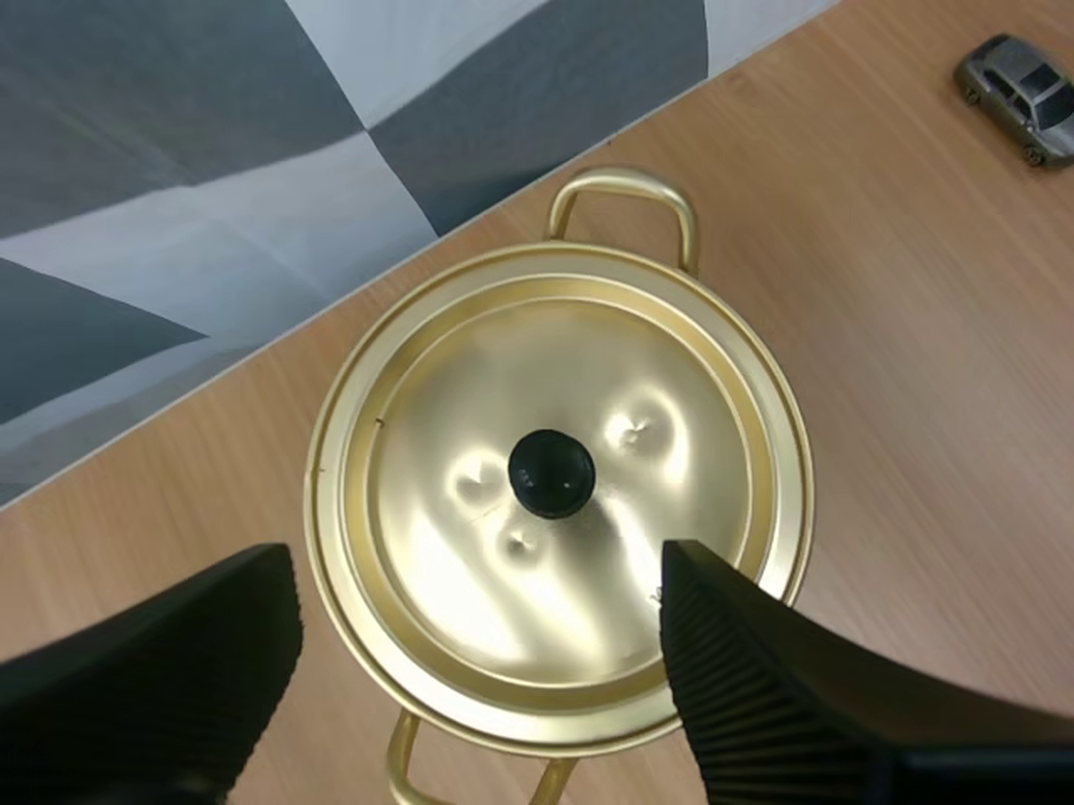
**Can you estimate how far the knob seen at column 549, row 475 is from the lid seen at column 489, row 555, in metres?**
0.046

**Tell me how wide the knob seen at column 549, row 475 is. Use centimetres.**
2.6

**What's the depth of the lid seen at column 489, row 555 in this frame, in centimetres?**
22.0

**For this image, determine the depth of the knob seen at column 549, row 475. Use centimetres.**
19.3

